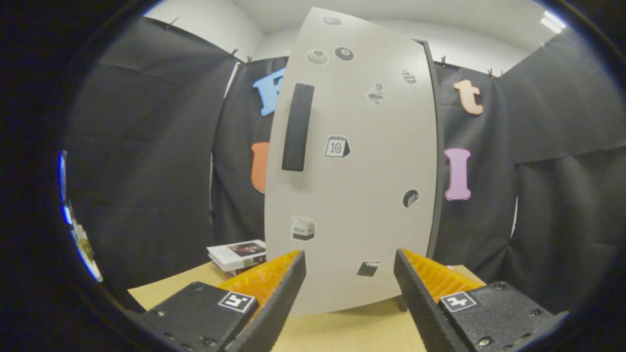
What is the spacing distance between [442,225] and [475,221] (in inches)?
8.76

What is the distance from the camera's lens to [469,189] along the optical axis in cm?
80.1

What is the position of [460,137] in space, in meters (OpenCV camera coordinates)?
(0.793, -0.256, 0.844)

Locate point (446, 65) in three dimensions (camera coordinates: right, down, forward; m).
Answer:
(0.865, -0.903, 0.909)

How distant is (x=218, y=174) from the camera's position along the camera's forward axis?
103.3cm

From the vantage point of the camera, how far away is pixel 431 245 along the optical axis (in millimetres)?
368

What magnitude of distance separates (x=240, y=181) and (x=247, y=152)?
18.1 centimetres

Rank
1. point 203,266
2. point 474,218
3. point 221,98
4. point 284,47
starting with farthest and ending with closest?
point 284,47
point 221,98
point 474,218
point 203,266

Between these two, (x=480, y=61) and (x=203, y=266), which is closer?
(x=203, y=266)

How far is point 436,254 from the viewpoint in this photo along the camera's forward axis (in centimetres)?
83.4

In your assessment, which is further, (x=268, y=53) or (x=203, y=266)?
(x=268, y=53)

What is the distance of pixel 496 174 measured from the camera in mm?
757

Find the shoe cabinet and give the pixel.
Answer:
(353, 198)

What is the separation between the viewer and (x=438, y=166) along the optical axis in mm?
378

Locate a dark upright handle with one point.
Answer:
(297, 127)

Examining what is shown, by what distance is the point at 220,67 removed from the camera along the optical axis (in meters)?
1.015

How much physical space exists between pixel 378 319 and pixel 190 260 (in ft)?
3.211

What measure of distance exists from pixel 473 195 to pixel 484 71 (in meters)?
1.143

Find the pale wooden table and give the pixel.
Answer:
[347, 336]

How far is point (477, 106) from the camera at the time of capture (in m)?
0.814
